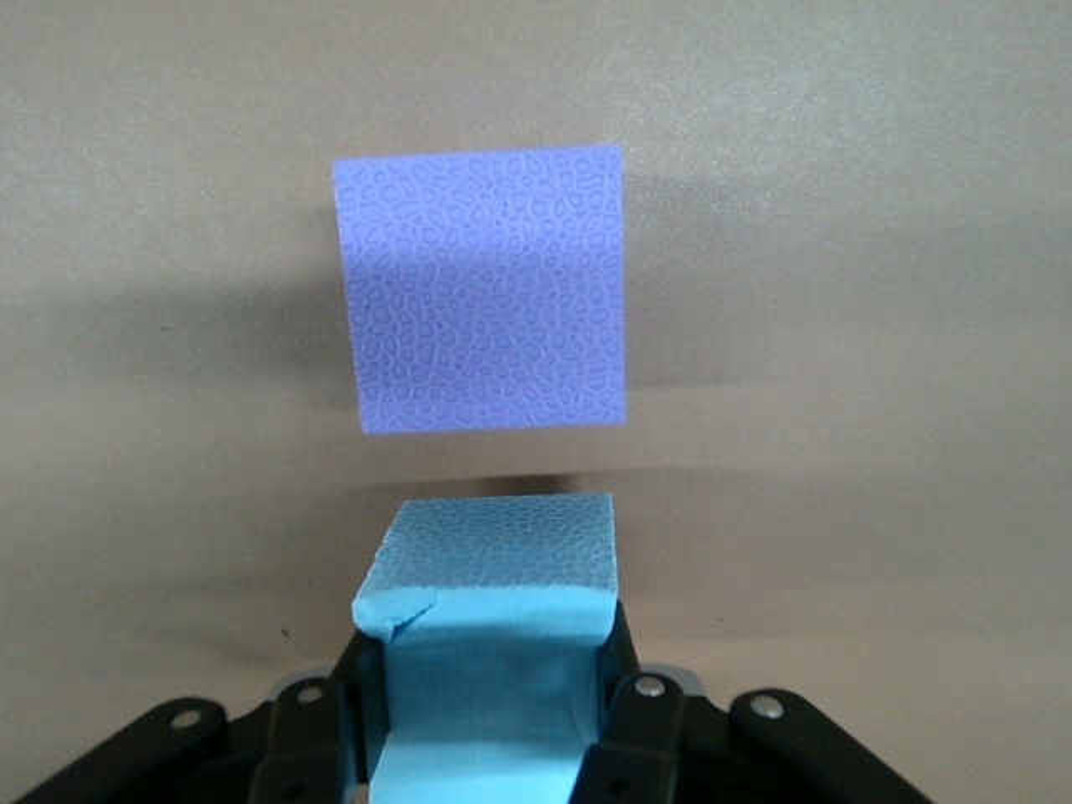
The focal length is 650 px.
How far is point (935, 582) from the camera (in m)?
0.216
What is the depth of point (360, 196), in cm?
12.7
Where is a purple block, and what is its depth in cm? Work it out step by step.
Position in the image: (481, 258)
Endpoints: (347, 295), (622, 284)
Span in pixels = sqrt((622 - 347)^2 + (295 - 284)^2) = 275 px
Real span ≈ 5.6 cm
Distance from the camera = focal length * real span / span in pixels = 650 * 5.6 / 275 = 13.2 cm
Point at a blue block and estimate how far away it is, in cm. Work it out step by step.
Position in the image: (489, 595)
Endpoints: (386, 649), (595, 649)
Span in pixels = 595 - 386 = 209 px
Real span ≈ 4.5 cm
Distance from the camera = focal length * real span / span in pixels = 650 * 4.5 / 209 = 14.0 cm
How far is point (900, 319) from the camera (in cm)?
19.3
